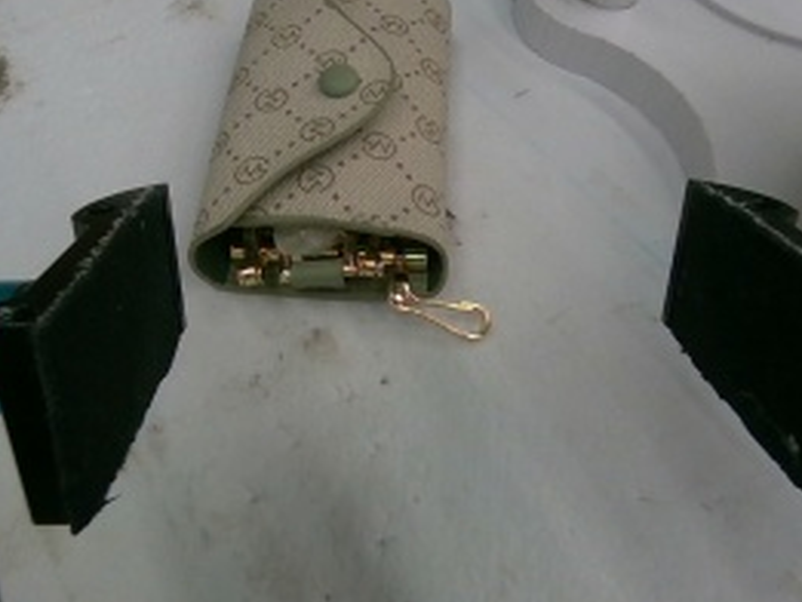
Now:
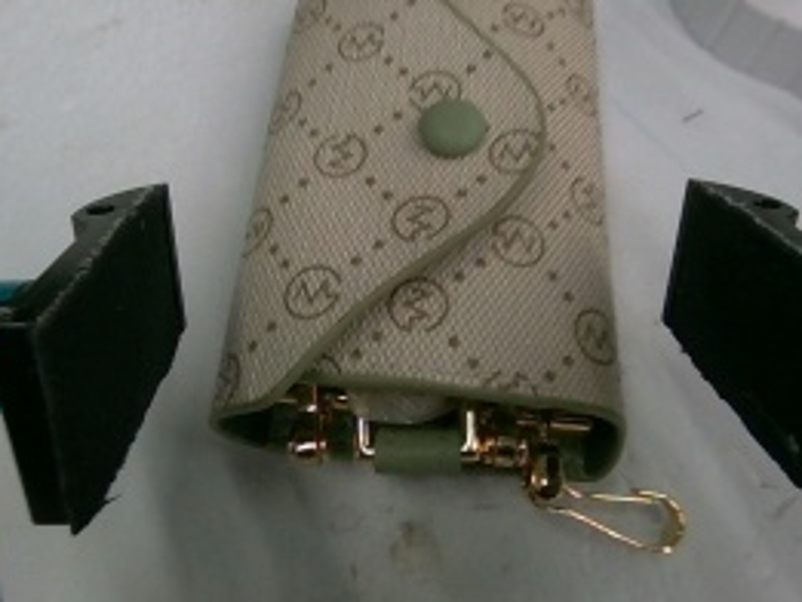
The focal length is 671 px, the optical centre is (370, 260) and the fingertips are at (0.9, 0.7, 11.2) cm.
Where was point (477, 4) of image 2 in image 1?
[364, 15]
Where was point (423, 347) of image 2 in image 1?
[317, 200]
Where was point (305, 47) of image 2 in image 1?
[251, 42]
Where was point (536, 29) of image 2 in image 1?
[402, 30]
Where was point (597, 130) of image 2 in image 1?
[442, 93]
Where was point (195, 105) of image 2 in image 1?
[177, 90]
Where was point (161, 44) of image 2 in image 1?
[153, 51]
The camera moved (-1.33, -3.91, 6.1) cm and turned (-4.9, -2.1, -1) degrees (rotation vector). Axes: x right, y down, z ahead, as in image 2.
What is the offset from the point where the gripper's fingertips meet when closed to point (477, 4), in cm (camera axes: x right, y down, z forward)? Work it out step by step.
In image 1: (364, 15)
Lens distortion: small
With the camera's turn undone = (364, 15) rotated by (4.9, 2.1, 1) degrees = (394, -52)
Shift in x = 394 - 477 = -83 px
Pixels from centre = 394 - 370 = 24 px
Depth = (focal length × move right - pixels from centre × move ahead) / shift = (671 × (-1.33) - 24 × 6.1) / (-83) = (-892.43 - 146.4) / (-83) = -1038.83 / (-83) = 12.5 cm
Right of the camera = (x - centre x) × depth / focal length = (477 - 370) × 12.5 / 671 = 2.0 cm
Down from the camera = (y - centre y) × depth / focal length = (4 - 260) × 12.5 / 671 = -4.8 cm
From the fingertips = (right, down, depth) - fingertips = (2.0, -4.8, 12.5) - (0.9, 0.7, 11.2) = (1.1, -5.5, 1.3) cm
Between the fingers? no
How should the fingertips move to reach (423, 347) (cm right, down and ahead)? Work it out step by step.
In image 1: (317, 200)
Lens distortion: small
With the camera's turn undone = (317, 200) rotated by (4.9, 2.1, 1) degrees = (343, 141)
Shift in y = 141 - 347 = -206 px
Pixels from centre = 141 - 260 = -119 px
Depth = (focal length × move down - pixels from centre × move ahead) / shift = (671 × (-3.91) - (-119) × 6.1) / (-206) = (-2623.61 - (-725.9)) / (-206) = -1897.71 / (-206) = 9.2 cm
Right of the camera = (x - centre x) × depth / focal length = (423 - 370) × 9.2 / 671 = 0.7 cm
Down from the camera = (y - centre y) × depth / focal length = (347 - 260) × 9.2 / 671 = 1.2 cm
From the fingertips = (right, down, depth) - fingertips = (0.7, 1.2, 9.2) - (0.9, 0.7, 11.2) = (-0.2, 0.5, -2.0) cm
Between the fingers? yes
